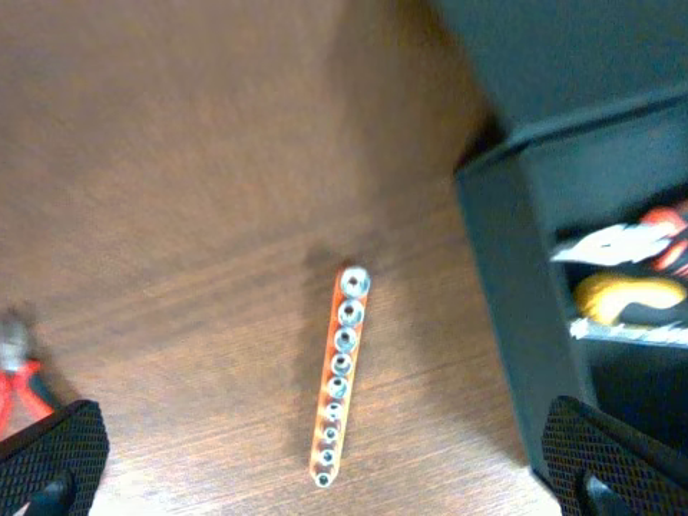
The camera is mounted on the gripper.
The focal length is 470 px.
**Question:** Distance of the red-handled pliers at (13, 374) from the lens (centimeters)? Just the number.
**Answer:** 25.0

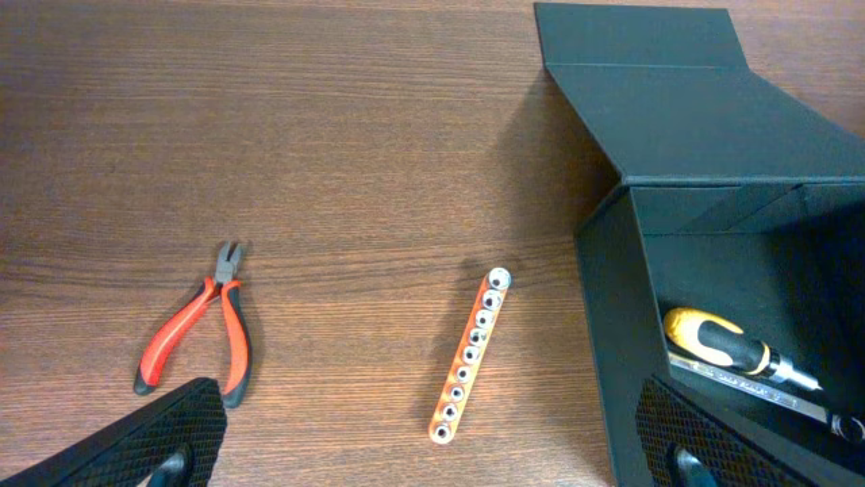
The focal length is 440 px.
**Question:** Distance of the red-handled pliers from the lens (centimeters)? Just the number.
**Answer:** 29.5

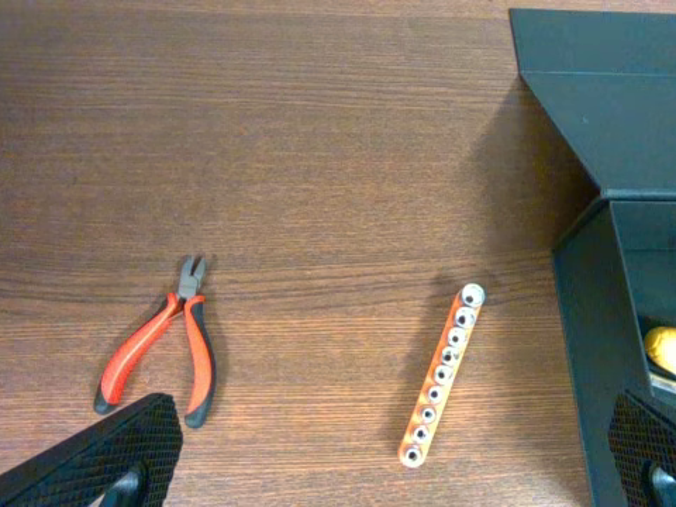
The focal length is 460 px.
**Question:** Distance of the red-handled pliers from the lens (centimeters)? Just the number.
**Answer:** 29.9

